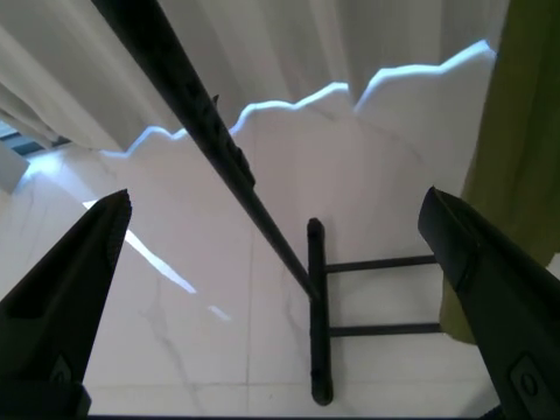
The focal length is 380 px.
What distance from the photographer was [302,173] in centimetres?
106.5

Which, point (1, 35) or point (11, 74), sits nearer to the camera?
point (1, 35)

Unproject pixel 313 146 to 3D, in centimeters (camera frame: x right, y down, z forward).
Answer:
(9.2, -18.2, 110.1)

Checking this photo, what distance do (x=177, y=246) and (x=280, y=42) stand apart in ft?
2.068

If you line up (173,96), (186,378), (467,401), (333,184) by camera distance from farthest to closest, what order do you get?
(333,184) → (186,378) → (467,401) → (173,96)

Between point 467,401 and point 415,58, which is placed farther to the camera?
point 415,58

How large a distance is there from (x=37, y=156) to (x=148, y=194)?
64.4 cm

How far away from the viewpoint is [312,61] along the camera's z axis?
109.4cm

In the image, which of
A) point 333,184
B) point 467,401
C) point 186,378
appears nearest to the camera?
point 467,401

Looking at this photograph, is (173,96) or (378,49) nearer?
(173,96)

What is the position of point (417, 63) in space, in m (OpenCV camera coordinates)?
(0.382, -0.412, 1.102)

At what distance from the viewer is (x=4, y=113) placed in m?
1.225

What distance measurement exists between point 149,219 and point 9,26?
631mm

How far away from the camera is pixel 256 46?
1047 mm

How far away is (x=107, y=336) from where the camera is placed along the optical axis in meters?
0.964

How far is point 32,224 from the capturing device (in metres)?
1.268

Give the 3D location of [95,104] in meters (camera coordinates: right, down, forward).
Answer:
(-0.592, -0.338, 1.162)

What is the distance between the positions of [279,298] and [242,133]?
0.561 meters

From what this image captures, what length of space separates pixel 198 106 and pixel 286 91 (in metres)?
0.851

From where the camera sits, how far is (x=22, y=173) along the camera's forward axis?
141.1 cm

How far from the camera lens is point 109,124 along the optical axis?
1.227 metres

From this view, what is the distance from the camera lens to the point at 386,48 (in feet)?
3.505

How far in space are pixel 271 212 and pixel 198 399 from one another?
1.596ft
